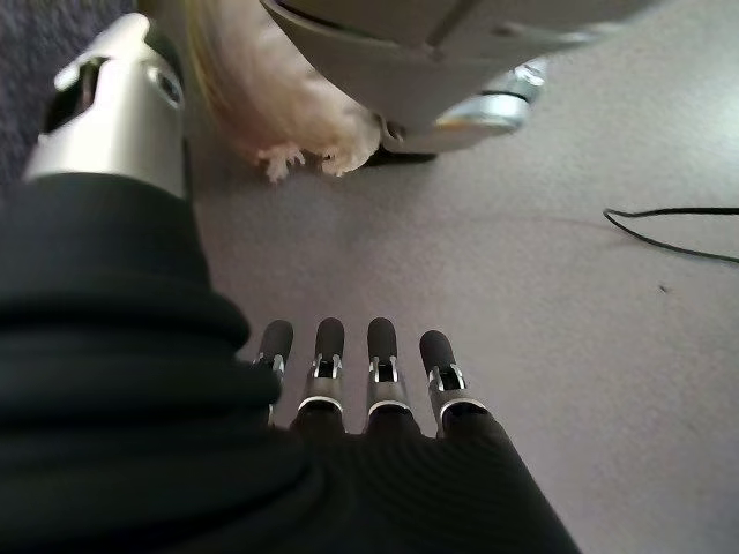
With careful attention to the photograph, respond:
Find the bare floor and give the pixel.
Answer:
[543, 299]

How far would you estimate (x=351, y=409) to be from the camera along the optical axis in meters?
0.497

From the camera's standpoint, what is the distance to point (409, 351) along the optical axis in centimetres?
48.4

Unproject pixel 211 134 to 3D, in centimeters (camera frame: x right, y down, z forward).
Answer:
(-15.8, -14.5, 43.5)

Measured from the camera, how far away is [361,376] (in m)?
0.490

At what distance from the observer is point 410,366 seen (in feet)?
1.596

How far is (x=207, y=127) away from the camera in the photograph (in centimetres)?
43.4

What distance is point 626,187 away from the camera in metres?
0.439

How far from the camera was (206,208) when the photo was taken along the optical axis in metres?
0.456

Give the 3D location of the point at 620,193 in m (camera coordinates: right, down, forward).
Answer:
(0.327, -0.074, 0.440)

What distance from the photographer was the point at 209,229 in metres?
0.461
